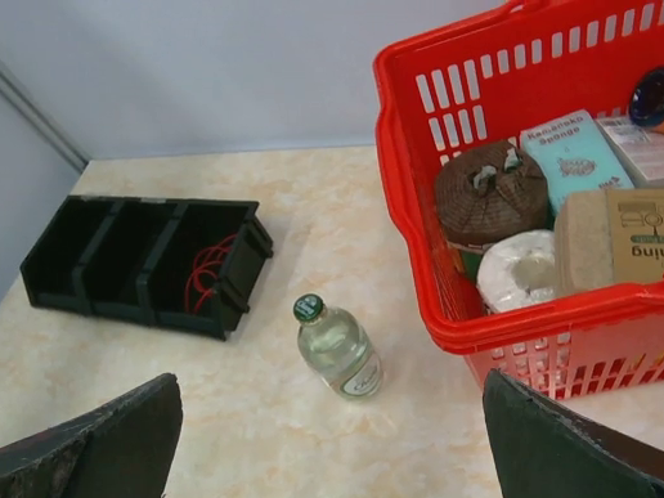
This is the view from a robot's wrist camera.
Q: Which is the smaller object in reality, the Chang bottle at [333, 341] or the black tray at [112, 258]?
A: Chang bottle
Q: If the red basket at [490, 76] marks the destination, how far should the black tray at [112, 258] travel left/right, up/down and forward/back as the camera sees it? Measure in millimetres. Use signs: + is left and up and forward.
A: (-483, 148, -253)
Q: The location of the Chang bottle at [333, 341]: how do I move the black tray at [112, 258] there, using the camera's left/right, up/down and forward/back? Measure in millimetres. Count left and up and forward as positive.
A: (-332, -107, -280)
